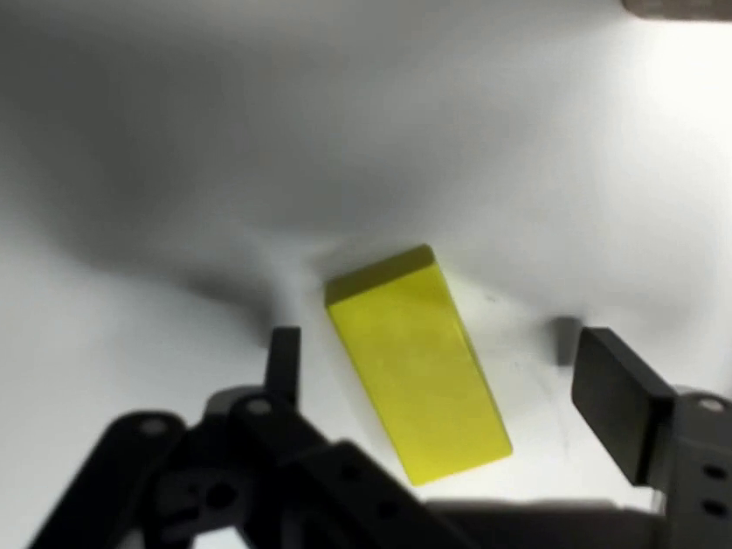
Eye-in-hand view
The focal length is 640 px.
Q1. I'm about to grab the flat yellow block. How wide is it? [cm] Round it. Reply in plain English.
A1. Just about 3 cm.

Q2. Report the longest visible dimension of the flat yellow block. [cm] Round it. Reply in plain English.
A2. Roughly 6 cm.

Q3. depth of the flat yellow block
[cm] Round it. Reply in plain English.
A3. It's roughly 16 cm from the lens.

